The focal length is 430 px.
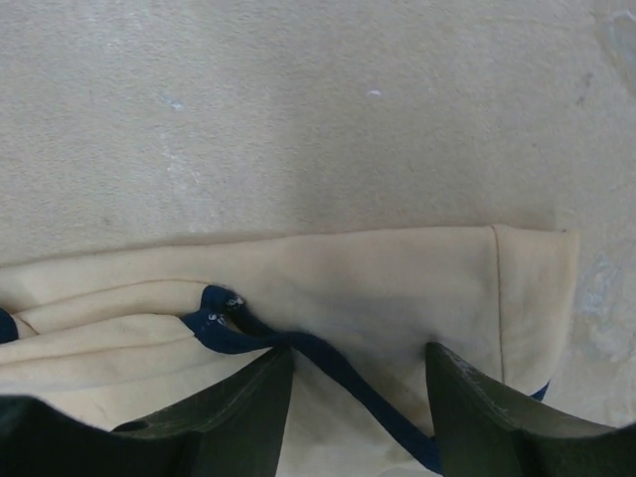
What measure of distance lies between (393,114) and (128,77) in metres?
0.077

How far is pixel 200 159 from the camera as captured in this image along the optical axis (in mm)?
135

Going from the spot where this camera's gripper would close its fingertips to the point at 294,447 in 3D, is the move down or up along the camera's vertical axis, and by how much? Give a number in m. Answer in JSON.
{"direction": "down", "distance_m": 0.037}

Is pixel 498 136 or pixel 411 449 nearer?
pixel 498 136

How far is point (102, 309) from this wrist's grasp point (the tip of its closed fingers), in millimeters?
83

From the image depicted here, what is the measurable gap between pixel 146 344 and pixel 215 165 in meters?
0.063

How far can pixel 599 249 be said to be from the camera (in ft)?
0.451

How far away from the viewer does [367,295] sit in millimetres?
140

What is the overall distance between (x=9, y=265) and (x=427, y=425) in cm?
15.2

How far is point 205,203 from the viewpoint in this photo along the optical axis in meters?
0.140

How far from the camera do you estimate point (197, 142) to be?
134 mm

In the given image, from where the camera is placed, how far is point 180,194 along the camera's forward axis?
13.9cm

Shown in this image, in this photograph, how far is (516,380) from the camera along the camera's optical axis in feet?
0.480

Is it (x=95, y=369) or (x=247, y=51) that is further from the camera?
(x=95, y=369)

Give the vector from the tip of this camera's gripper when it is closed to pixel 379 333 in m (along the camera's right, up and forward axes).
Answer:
(0.008, 0.006, -0.001)

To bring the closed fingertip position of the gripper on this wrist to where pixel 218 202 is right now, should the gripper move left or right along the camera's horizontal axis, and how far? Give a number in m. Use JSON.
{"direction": "left", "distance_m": 0.044}

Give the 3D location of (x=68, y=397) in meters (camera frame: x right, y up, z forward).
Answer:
(-0.081, -0.052, 0.149)

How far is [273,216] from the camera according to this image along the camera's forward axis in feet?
0.459

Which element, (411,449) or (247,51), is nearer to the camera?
(247,51)

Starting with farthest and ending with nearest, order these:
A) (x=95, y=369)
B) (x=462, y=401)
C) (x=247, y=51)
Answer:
(x=95, y=369)
(x=247, y=51)
(x=462, y=401)

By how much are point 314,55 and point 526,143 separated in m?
0.069

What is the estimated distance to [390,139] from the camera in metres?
0.130

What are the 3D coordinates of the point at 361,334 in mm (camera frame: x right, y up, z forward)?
(15, -32, 145)

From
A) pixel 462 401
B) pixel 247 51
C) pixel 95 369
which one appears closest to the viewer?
pixel 462 401

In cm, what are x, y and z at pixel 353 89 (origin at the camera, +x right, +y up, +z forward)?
(1.1, 4.3, 12.6)

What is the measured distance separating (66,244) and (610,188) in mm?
177

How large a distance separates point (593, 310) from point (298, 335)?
10.6 cm
